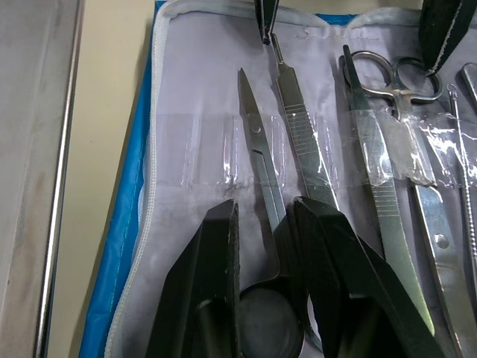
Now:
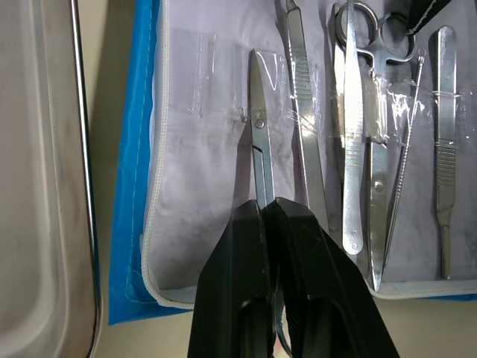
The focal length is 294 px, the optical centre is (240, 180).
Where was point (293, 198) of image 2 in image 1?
hidden
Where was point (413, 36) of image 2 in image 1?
[435, 75]
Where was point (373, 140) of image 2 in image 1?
[416, 183]
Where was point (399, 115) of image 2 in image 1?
[443, 153]
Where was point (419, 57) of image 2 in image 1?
[450, 92]
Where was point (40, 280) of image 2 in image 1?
out of view
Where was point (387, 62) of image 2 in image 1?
[413, 101]
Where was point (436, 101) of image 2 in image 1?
out of view
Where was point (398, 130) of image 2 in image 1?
[448, 169]
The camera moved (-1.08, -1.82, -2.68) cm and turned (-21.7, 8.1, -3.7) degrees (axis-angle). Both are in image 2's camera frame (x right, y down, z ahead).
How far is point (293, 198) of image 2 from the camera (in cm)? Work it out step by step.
Match in image 1: hidden, so can't triangulate
Depth by eye ≈ 12.7 cm
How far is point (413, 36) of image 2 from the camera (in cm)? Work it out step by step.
Match in image 1: (435, 75)
Lens distortion: small
Without the rotation = (435, 75) rotated by (21.7, -8.1, 3.7) degrees = (426, -45)
Disparity in y = -45 − 36 = -81 px
Pixels from centre = -45 − 180 = -225 px
Depth = (focal length × move down − pixels from centre × move ahead) / disparity = (294 × (-1.82) − (-225) × (-2.68)) / (-81) = (-535.08 − 603) / (-81) = -1138.08 / (-81) = 14.1 cm
